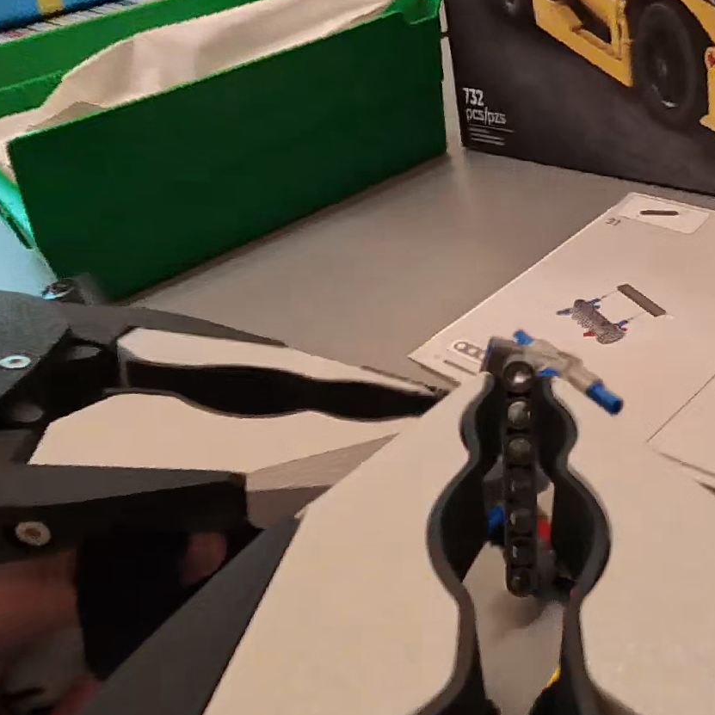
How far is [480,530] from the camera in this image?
0.105 meters

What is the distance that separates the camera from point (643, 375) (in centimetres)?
30.3

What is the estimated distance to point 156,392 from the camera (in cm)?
17.6

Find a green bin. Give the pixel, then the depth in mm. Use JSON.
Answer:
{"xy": [230, 161], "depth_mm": 471}

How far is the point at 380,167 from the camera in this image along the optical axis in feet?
1.745

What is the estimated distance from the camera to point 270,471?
155 millimetres

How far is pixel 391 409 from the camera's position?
187 mm

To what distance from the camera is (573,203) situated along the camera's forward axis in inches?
17.87

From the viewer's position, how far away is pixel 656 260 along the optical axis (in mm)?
372
